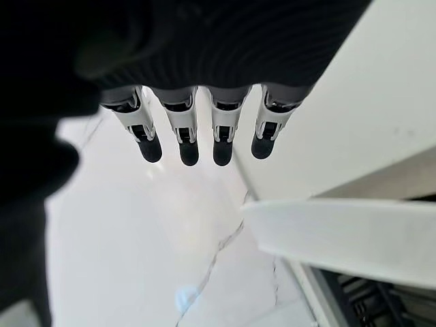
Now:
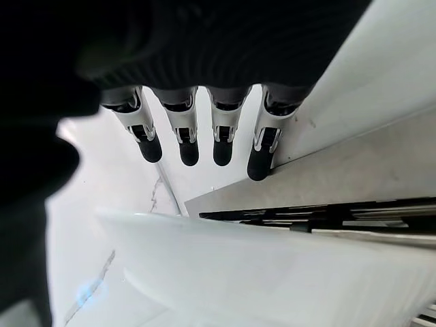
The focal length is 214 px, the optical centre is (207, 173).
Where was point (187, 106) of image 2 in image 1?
on the gripper
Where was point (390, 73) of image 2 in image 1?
[409, 90]
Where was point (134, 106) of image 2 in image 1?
on the gripper
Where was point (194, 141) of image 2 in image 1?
on the gripper
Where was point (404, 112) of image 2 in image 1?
[424, 116]
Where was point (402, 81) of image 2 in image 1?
[418, 95]
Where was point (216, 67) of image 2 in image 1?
on the gripper
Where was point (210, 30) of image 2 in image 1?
on the gripper
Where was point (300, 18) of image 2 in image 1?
on the gripper
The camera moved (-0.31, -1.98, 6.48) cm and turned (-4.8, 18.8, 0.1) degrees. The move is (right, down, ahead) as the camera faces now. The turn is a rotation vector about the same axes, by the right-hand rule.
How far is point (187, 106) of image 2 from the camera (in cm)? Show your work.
Match in image 1: it moves with the camera, so can't triangulate
Estimated depth ≈ 10.9 cm
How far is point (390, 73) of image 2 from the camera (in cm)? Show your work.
Match in image 1: (409, 90)
Lens distortion: small
With the camera's turn undone = (409, 90) rotated by (4.8, -18.8, -0.1) degrees = (308, 88)
Disparity in x = 308 - 390 = -82 px
Pixels from centre = 308 - 207 = 101 px
Depth = (focal length · move right - pixels from centre · move ahead) / disparity = (214 · (-0.31) - 101 · 6.48) / (-82) = (-66.34 - 654.48) / (-82) = -720.82 / (-82) = 8.8 cm
